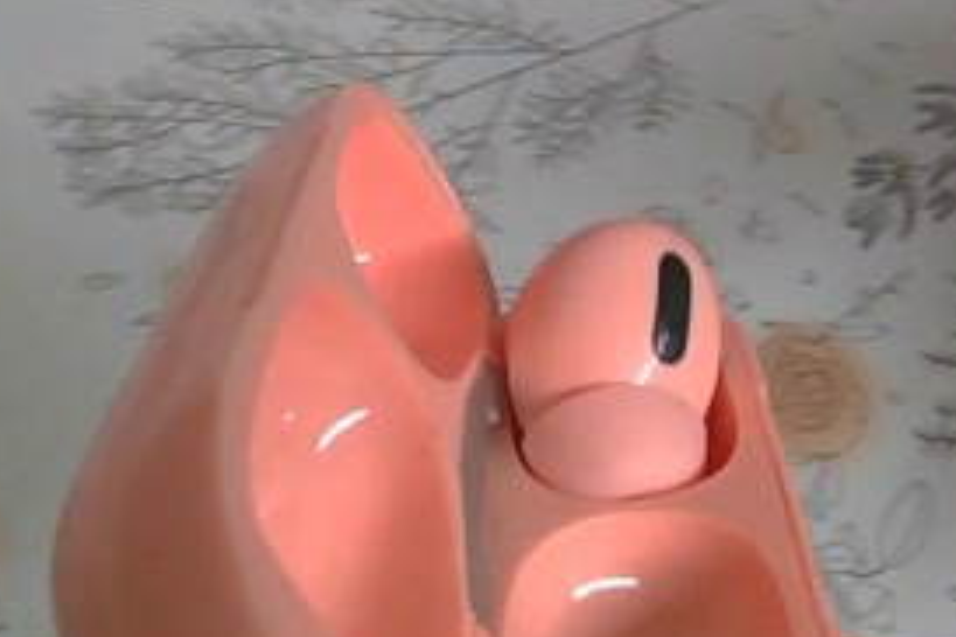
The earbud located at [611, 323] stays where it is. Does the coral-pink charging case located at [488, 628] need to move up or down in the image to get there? up
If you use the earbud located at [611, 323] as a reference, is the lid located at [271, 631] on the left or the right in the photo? left
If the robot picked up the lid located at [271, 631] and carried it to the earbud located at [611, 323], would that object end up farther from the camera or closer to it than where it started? farther
